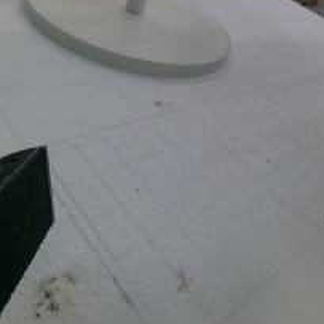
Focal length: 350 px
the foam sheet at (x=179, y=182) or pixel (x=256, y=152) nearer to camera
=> foam sheet at (x=179, y=182)
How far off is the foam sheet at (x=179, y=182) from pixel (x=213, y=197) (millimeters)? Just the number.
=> 21
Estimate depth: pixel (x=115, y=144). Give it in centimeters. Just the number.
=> 21.2
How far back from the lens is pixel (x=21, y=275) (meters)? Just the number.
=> 0.084
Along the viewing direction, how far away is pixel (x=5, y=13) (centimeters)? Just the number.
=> 29.5
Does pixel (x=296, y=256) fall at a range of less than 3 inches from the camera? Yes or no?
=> No
